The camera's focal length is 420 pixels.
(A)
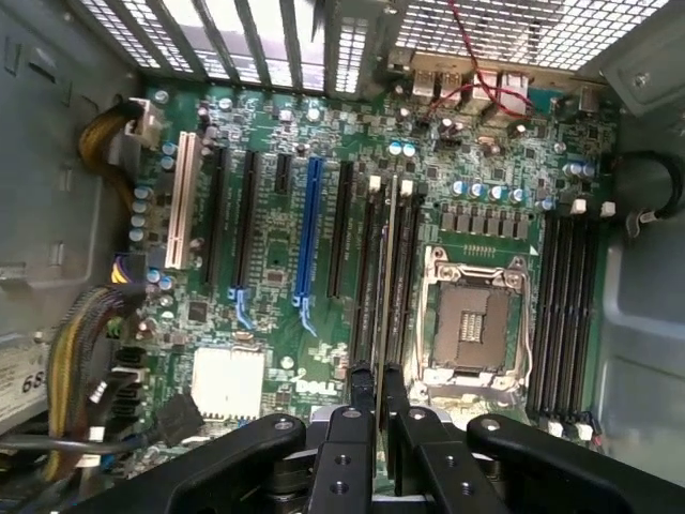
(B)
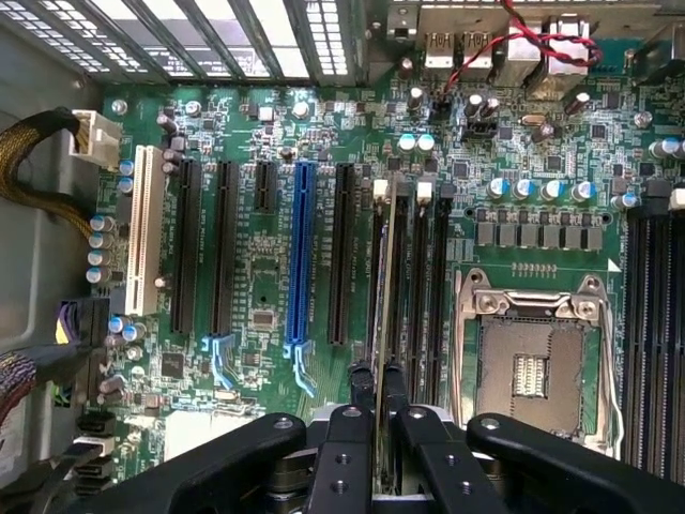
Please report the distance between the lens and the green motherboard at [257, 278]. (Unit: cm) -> 22.0 cm
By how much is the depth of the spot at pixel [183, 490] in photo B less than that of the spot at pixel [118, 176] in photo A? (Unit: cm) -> 17.9 cm
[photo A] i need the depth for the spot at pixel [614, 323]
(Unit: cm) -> 28.1 cm
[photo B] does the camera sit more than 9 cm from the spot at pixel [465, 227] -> yes
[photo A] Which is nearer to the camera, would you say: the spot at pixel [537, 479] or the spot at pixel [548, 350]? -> the spot at pixel [537, 479]
